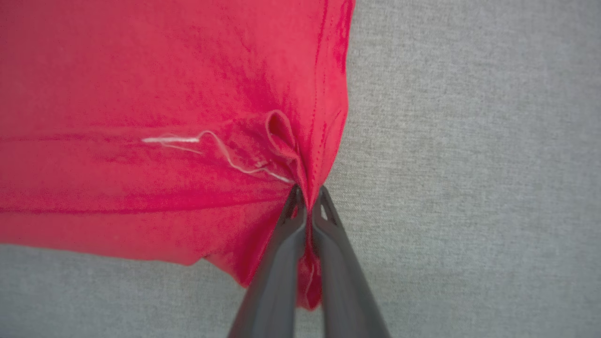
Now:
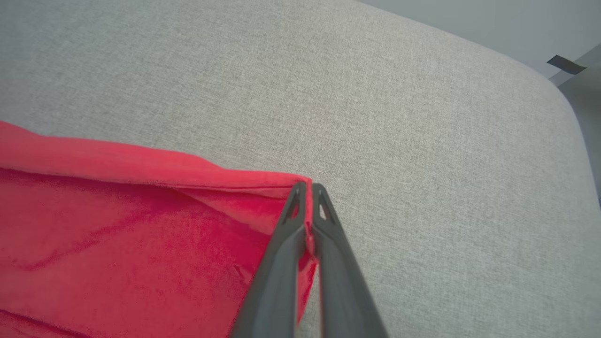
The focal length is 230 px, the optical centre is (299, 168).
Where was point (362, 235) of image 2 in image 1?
[412, 42]
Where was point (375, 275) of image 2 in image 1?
[437, 86]
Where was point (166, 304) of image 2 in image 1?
[195, 160]
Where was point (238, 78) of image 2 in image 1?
out of view
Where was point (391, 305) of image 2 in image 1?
[461, 116]
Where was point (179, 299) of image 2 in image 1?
[208, 151]
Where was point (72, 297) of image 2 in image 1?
[87, 178]
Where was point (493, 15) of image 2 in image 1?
out of view
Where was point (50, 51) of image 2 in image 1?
out of view
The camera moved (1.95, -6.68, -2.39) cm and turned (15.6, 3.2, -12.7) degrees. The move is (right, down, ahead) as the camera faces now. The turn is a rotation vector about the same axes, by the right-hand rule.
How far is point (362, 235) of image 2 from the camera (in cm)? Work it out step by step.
In image 1: (412, 42)
Lens distortion: small
With the camera's turn undone = (412, 42) rotated by (-15.6, -3.2, 12.7) degrees = (403, 139)
Disparity in y = 139 − 235 = -96 px
Pixels from centre = 139 − 168 = -29 px
Depth = (focal length × move down − pixels from centre × move ahead) / disparity = (230 × (-6.68) − (-29) × (-2.39)) / (-96) = (-1536.4 − 69.31) / (-96) = -1605.71 / (-96) = 16.7 cm
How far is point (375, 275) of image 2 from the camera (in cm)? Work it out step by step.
In image 1: (437, 86)
Lens distortion: small
With the camera's turn undone = (437, 86) rotated by (-15.6, -3.2, 12.7) degrees = (422, 181)
Disparity in y = 181 − 275 = -94 px
Pixels from centre = 181 − 168 = 13 px
Depth = (focal length × move down − pixels from centre × move ahead) / disparity = (230 × (-6.68) − 13 × (-2.39)) / (-94) = (-1536.4 − (-31.07)) / (-94) = -1505.33 / (-94) = 16.0 cm
